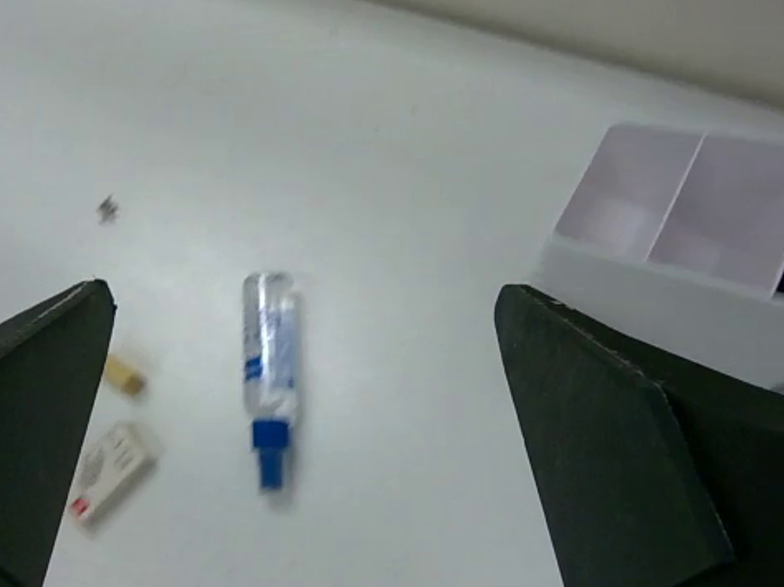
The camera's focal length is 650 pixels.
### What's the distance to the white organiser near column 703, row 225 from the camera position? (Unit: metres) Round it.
Around 0.40 metres.

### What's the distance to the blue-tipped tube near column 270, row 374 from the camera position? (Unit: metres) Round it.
Around 0.38 metres.

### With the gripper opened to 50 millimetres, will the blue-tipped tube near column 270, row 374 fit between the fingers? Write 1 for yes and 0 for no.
1

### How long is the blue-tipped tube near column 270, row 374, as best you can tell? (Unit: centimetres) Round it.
13 centimetres or so.

